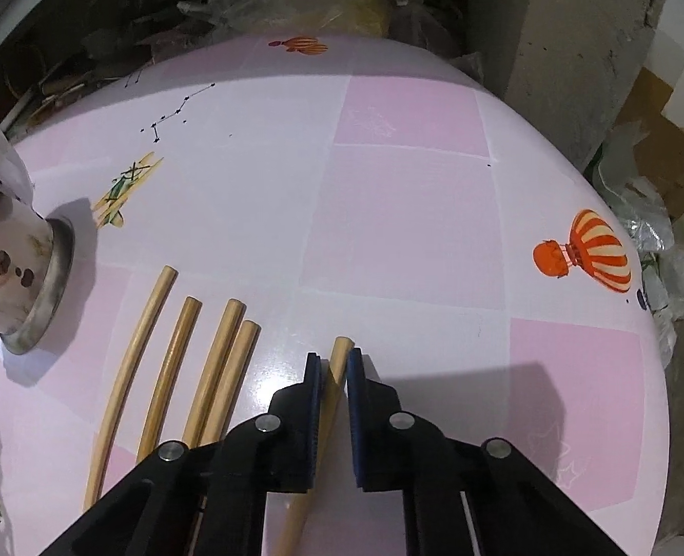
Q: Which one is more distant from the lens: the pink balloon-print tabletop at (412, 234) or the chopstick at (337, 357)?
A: the pink balloon-print tabletop
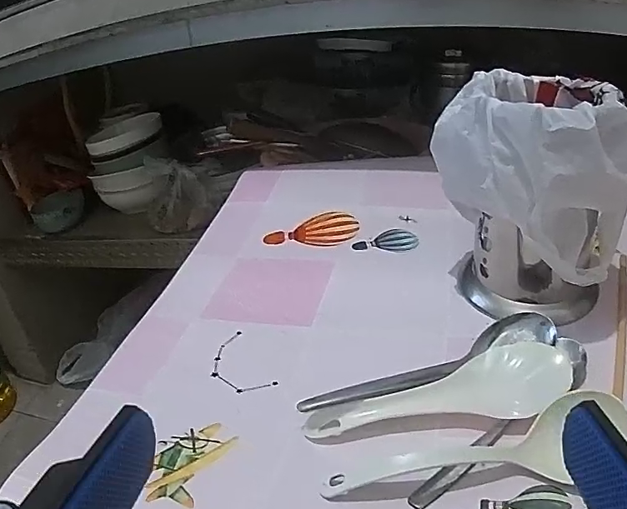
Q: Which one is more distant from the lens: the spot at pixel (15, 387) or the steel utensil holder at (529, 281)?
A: the spot at pixel (15, 387)
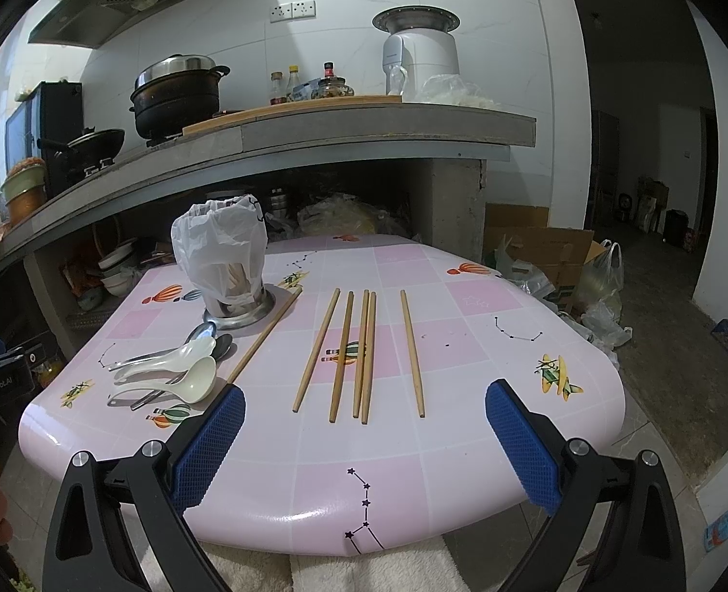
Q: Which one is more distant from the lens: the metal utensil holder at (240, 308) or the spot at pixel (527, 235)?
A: the spot at pixel (527, 235)
